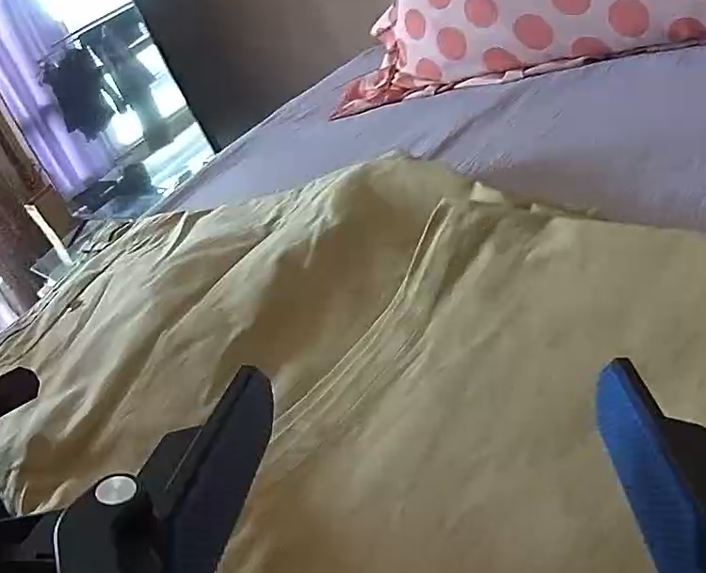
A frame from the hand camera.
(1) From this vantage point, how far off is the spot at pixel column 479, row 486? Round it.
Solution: approx. 0.16 metres
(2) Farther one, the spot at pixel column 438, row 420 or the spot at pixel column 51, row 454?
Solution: the spot at pixel column 51, row 454
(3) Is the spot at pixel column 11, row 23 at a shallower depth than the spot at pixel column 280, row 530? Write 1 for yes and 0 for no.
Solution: 0
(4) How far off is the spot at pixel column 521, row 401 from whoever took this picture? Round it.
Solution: approx. 0.18 metres
